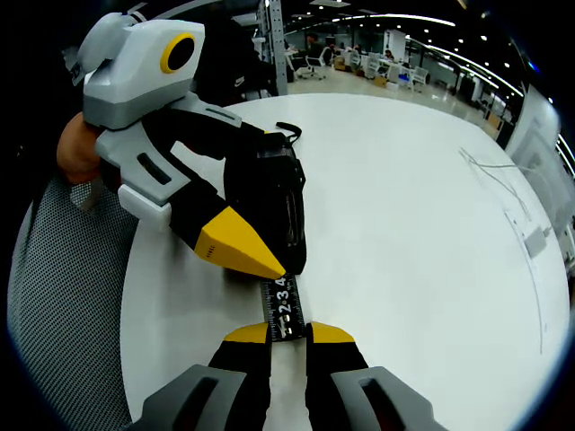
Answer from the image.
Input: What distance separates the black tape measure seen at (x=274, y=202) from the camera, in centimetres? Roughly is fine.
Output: 10 cm
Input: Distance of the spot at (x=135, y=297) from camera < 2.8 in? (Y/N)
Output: N
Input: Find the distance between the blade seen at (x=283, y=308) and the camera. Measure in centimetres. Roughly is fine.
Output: 11 cm
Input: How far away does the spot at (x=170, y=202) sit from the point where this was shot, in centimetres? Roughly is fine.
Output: 8 cm
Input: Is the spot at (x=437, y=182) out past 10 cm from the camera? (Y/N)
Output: Y
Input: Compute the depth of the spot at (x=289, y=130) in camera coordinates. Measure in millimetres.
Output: 297 mm
